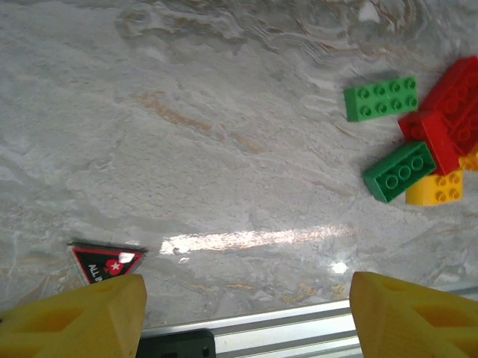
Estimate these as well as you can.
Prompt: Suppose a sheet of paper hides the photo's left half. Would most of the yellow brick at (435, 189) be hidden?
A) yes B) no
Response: B

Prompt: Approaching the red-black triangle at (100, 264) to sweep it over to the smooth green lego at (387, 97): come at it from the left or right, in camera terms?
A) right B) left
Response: B

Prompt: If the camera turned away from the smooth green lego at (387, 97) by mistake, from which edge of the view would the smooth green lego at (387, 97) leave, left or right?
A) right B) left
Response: A

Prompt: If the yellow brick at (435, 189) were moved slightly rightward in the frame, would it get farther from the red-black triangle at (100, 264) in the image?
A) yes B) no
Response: A

